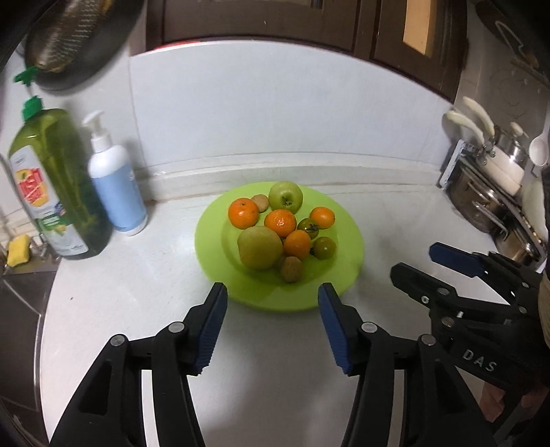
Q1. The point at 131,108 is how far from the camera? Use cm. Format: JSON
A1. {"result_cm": 21.7}

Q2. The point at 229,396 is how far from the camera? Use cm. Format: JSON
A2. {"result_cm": 15.1}

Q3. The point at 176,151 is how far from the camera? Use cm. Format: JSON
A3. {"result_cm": 29.5}

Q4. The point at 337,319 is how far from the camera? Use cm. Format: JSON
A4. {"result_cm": 8.4}

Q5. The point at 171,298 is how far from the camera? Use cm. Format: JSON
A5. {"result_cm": 21.6}

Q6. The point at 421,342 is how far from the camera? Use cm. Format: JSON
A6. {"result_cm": 6.0}

